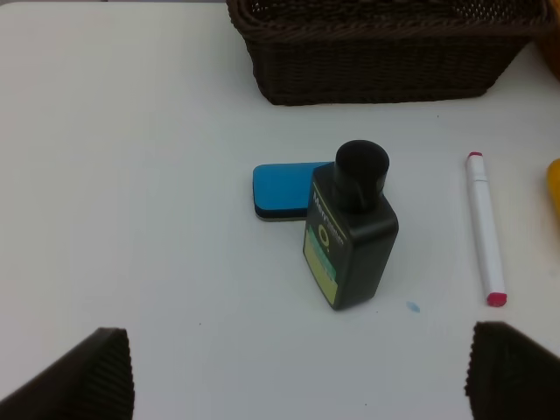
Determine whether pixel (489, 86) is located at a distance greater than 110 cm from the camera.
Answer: no
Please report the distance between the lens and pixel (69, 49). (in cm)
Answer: 55.3
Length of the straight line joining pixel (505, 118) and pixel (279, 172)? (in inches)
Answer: 9.7
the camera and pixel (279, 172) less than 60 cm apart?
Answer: yes
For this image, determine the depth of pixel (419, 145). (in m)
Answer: 0.507
